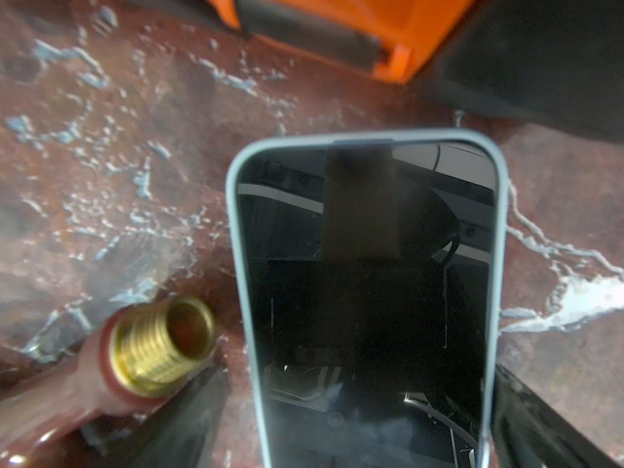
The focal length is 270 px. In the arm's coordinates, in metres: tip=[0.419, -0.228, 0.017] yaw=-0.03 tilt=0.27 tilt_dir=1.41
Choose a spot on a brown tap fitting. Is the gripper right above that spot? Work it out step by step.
Brown tap fitting: pixel (135, 361)
Where the gripper would land: (351, 376)
Gap right in the image ≈ -0.057 m
Gap up in the image ≈ 0.021 m
Image right, in the arm's axes = (cos(yaw), sin(yaw)) = (cos(-0.03), sin(-0.03)) = (1.000, -0.030)
Image up, in the arm's axes = (-sin(yaw), cos(yaw)) = (0.030, 1.000)
Move = gap right × image right + gap up × image up = -0.057 × (1.000, -0.030) + 0.021 × (0.030, 1.000) = (-0.056, 0.023) m
New position = tip + move = (0.419, -0.228) + (-0.056, 0.023) = (0.363, -0.205) m
Distance to move = √((-0.056)² + 0.023²) = 0.061 m
Lined up (within 0.02 m)? 0.061 ≥ 0.02, so no
